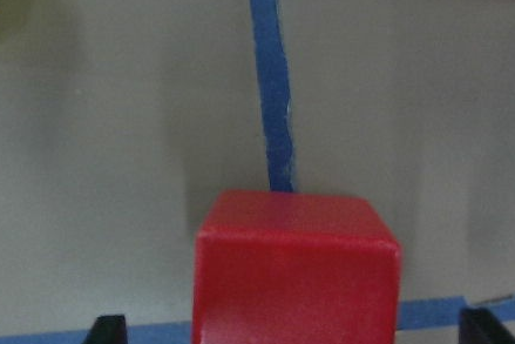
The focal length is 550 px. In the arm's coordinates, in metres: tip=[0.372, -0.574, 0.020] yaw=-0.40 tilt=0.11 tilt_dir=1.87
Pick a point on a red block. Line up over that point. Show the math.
Red block: pixel (297, 278)
Going straight down, the gripper lands at: (288, 323)
Error right in the picture ≈ 0.003 m
Error up in the picture ≈ 0.022 m
Picture right, in the arm's axes = (cos(yaw), sin(yaw)) = (cos(-0.40), sin(-0.40)) = (0.921, -0.389)
Picture up, in the arm's axes = (-sin(yaw), cos(yaw)) = (0.389, 0.921)
Move = error right × picture right + error up × picture up = 0.003 × (0.921, -0.389) + 0.022 × (0.389, 0.921) = (0.011, 0.019) m
New position = tip + move = (0.372, -0.574) + (0.011, 0.019) = (0.383, -0.555) m
Distance to move = √(0.011² + 0.019²) = 0.022 m
Lined up before the move (within 0.02 m)? 0.022 ≥ 0.02, so no
